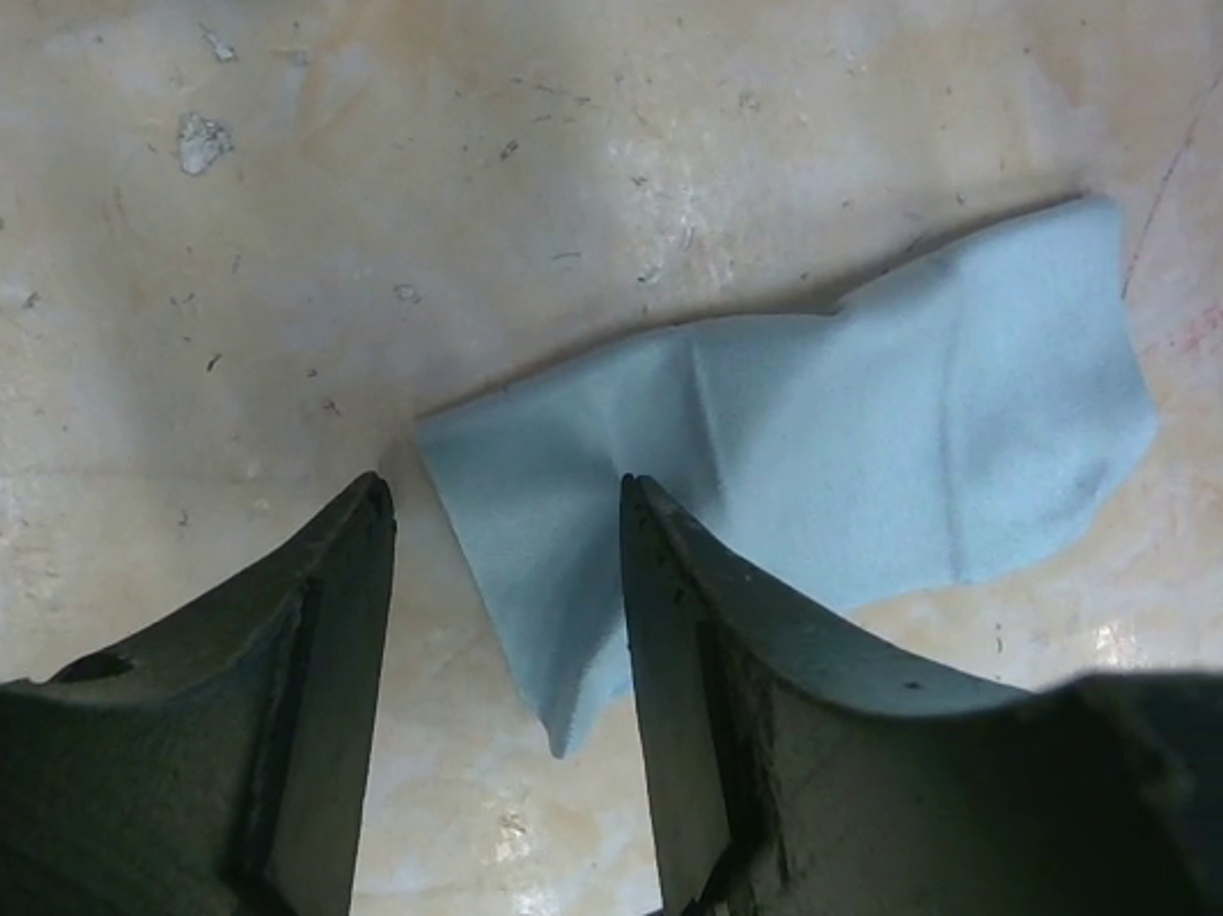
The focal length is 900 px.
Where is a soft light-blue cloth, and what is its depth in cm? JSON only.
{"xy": [930, 435], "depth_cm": 16.3}
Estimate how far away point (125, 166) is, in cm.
13.7
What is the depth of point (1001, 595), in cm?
17.7
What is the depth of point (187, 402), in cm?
14.5
